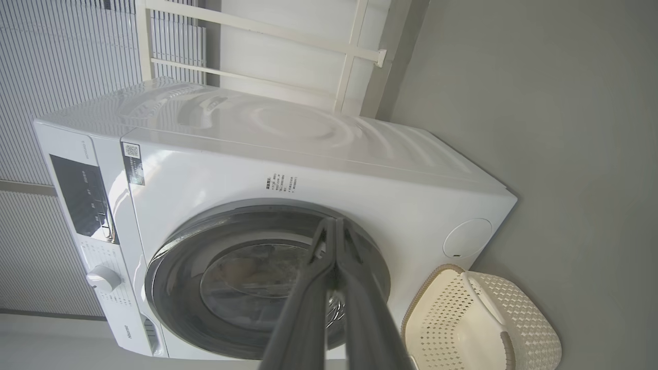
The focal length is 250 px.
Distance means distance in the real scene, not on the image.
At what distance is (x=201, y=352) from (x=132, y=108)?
554 millimetres

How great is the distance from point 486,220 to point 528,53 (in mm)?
353

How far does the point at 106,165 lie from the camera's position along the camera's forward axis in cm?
34.7

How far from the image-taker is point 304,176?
381mm

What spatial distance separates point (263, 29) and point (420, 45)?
0.59 m

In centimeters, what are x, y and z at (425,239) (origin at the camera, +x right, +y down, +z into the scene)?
(19.2, 10.6, 48.0)

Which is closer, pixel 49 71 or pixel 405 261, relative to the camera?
pixel 405 261

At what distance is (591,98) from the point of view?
0.37 metres

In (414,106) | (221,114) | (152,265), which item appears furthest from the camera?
(414,106)

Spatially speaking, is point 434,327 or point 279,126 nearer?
point 279,126

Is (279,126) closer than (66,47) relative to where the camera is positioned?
Yes

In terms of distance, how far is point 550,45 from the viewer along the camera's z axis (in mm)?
440

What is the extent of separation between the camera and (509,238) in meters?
0.48

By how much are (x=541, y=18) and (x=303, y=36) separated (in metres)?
0.75

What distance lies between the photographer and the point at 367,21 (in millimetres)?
1040

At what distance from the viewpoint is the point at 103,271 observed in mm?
442

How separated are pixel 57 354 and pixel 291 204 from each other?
244.8cm

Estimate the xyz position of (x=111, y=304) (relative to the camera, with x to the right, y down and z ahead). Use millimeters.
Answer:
(-441, 247, 500)

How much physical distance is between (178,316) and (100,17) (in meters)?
1.22

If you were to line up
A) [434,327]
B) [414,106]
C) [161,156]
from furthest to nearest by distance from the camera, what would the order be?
[414,106], [434,327], [161,156]

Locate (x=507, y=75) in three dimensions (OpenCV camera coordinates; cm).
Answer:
(39.9, -24.2, 53.4)

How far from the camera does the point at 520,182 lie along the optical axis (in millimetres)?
475

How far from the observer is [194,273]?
18.02 inches
